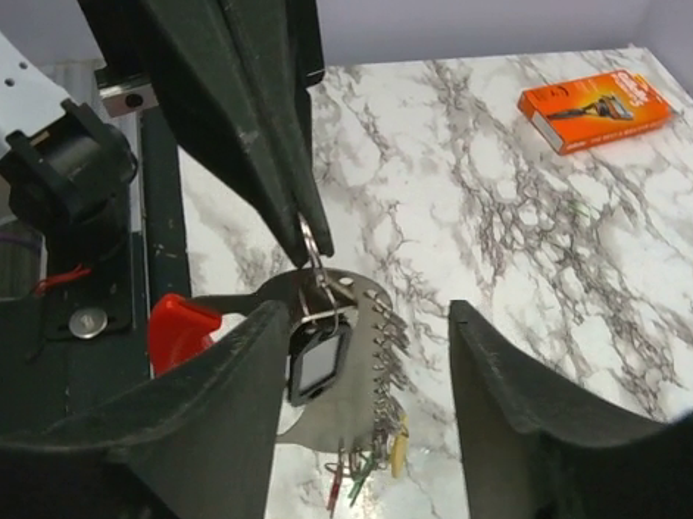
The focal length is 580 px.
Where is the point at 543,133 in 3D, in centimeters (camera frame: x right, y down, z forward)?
(24.7, -15.8, 70.1)

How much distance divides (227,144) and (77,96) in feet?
2.023

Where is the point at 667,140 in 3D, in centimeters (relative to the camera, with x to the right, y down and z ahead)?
(42.3, -15.7, 72.4)

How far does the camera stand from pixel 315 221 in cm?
16.5

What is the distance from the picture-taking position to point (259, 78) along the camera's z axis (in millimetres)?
158

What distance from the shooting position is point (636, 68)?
0.817 metres

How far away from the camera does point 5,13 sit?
658 mm

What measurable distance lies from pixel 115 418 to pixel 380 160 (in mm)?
599

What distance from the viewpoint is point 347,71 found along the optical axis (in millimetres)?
755

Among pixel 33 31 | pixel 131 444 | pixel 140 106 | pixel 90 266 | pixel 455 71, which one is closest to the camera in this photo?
pixel 131 444

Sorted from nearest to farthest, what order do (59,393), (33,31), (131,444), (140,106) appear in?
1. (131,444)
2. (140,106)
3. (59,393)
4. (33,31)

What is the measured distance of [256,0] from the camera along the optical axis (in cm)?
15.5

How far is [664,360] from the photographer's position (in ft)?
1.737

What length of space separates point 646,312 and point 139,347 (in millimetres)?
480

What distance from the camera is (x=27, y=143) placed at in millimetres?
428

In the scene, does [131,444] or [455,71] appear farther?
[455,71]

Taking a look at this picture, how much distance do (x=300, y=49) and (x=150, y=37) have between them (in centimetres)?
6.1

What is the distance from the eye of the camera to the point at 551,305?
1.833 feet

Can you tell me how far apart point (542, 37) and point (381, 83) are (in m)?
0.292

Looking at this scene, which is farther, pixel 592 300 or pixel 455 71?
pixel 455 71

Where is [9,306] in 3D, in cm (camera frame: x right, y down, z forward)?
(-28.8, 4.0, 51.6)

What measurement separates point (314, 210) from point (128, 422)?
95 millimetres

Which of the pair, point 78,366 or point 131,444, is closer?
point 131,444
